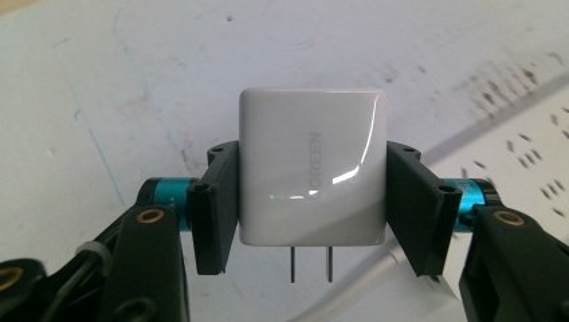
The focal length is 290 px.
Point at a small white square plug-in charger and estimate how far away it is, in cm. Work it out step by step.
Pixel: (313, 133)
Opposite edges: (312, 90), (312, 244)
Size in the image = 244 − 90 = 154 px
Physical size ≈ 5.1 cm
Distance from the camera = focal length × physical size ÷ size in the image = 290 × 5.1 ÷ 154 = 9.6 cm
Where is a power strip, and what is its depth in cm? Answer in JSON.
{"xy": [515, 156], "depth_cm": 20.6}
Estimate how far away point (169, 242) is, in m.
0.063
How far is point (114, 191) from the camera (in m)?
0.220
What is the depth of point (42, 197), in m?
0.217
